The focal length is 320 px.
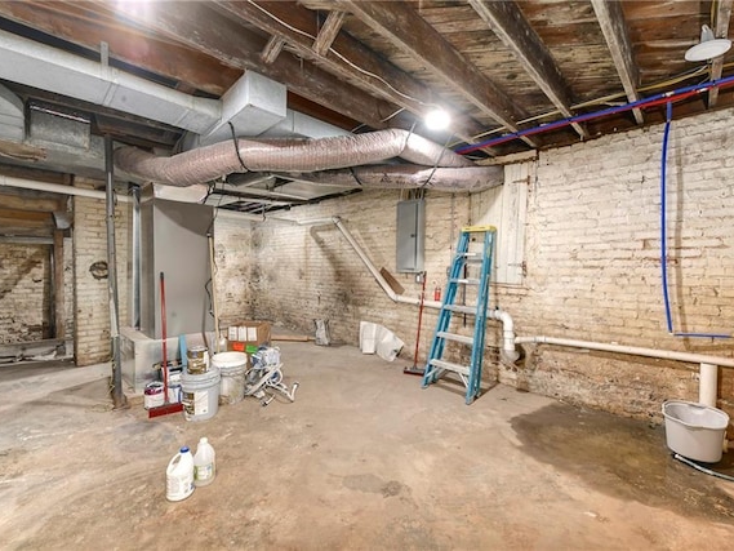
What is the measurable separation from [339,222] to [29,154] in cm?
354

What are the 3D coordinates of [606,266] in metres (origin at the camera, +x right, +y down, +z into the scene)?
(2.19, -0.08, 2.98)

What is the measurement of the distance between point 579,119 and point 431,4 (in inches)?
67.0

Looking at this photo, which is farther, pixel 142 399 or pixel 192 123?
pixel 142 399

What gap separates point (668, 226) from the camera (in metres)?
2.69

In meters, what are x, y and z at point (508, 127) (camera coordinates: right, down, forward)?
(1.19, -1.25, 2.73)

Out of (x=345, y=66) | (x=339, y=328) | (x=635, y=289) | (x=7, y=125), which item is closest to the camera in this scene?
(x=345, y=66)

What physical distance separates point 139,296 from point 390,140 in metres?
3.19

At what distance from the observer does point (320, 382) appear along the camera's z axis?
3.64m

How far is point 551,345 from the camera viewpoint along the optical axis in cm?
330

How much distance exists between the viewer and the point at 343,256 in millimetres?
5444

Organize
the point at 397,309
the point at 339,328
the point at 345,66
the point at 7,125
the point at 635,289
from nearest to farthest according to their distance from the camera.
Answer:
the point at 345,66 < the point at 7,125 < the point at 635,289 < the point at 397,309 < the point at 339,328

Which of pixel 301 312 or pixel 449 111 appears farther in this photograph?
pixel 301 312

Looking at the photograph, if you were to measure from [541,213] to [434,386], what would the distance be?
2159mm

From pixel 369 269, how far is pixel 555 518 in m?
3.60

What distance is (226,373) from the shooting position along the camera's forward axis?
2.98 meters

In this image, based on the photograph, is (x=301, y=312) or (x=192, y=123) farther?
(x=301, y=312)

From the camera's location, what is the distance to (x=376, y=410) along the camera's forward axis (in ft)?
9.69

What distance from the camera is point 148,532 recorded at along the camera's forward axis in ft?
5.19

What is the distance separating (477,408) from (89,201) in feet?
17.3

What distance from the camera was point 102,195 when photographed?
3.79 metres

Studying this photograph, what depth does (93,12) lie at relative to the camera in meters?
1.63

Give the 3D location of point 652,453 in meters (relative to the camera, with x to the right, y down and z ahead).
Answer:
(2.04, 1.28, 2.34)
